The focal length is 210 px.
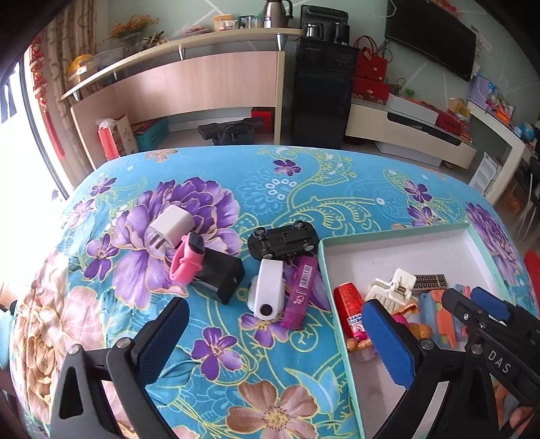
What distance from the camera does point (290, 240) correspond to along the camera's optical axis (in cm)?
21.4

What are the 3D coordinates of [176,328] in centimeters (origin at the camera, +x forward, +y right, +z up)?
(8.8, -4.9, -4.5)

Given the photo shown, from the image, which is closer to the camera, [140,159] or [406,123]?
[140,159]

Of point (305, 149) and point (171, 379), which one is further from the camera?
point (305, 149)

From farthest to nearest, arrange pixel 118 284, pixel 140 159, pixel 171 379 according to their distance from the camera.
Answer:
pixel 140 159 → pixel 118 284 → pixel 171 379

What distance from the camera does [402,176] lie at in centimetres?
33.3

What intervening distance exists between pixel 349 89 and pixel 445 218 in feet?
3.35

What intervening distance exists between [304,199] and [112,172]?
0.41 metres

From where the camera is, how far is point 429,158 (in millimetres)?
1237

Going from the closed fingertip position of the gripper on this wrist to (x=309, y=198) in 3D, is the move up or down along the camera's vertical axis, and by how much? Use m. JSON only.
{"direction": "up", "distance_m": 0.091}

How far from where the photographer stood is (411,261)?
22.4cm

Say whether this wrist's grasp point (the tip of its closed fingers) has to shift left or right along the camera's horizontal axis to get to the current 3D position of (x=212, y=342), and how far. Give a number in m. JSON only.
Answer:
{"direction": "left", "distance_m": 0.056}

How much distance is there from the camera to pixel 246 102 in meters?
1.14

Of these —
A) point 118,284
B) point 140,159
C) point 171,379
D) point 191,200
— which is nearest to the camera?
point 171,379

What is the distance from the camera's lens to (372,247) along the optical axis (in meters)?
0.23

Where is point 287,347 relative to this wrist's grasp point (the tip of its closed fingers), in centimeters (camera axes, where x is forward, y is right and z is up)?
(3.7, 1.2, -6.3)

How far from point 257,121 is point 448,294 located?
1306mm

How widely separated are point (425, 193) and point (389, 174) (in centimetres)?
8.3

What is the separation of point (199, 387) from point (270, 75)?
1416 millimetres

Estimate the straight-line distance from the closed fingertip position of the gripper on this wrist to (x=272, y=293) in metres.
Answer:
0.03

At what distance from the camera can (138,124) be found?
1.15 meters

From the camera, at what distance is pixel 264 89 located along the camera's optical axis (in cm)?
106.7

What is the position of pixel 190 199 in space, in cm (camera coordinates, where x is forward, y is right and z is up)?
(28.1, -12.2, 5.7)

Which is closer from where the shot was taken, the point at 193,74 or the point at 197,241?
the point at 197,241

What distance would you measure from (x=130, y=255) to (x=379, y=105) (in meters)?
1.51

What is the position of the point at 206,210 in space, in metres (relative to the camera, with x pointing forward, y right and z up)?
(0.269, -0.091, 0.037)

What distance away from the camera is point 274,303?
6.16 inches
